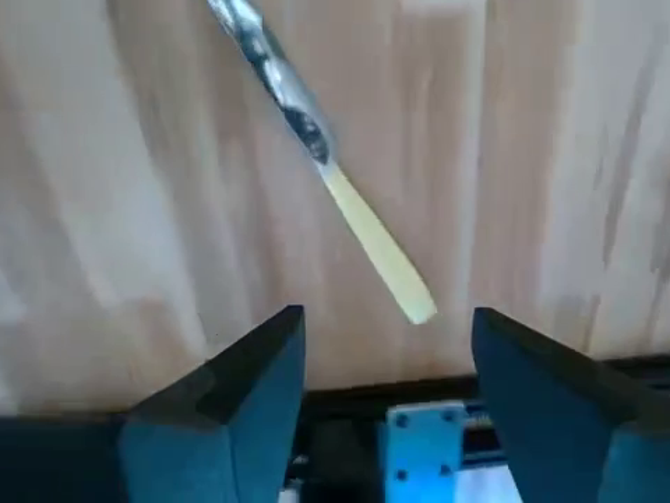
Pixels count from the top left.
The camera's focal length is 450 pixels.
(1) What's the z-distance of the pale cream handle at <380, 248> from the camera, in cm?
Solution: approx. 24.4 cm
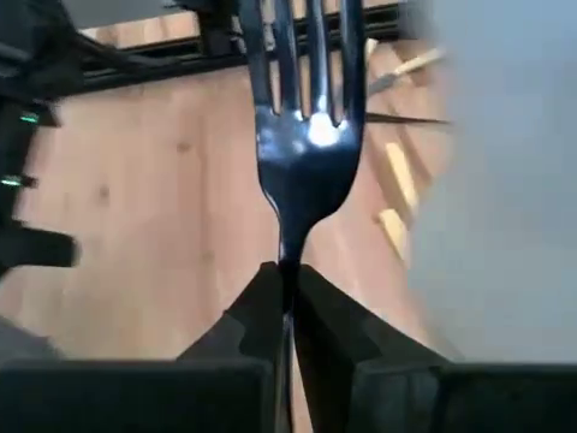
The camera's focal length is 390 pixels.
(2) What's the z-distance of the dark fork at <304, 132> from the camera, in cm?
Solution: approx. 9.9 cm
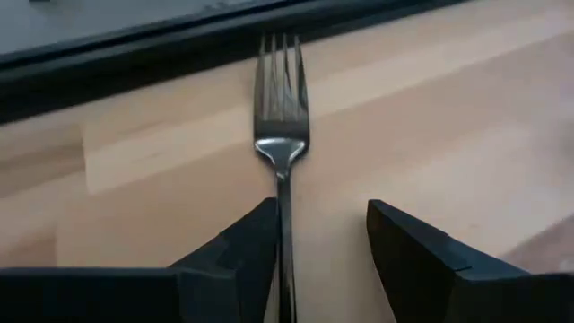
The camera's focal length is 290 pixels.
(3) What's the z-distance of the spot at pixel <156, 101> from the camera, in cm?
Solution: approx. 13.7 cm
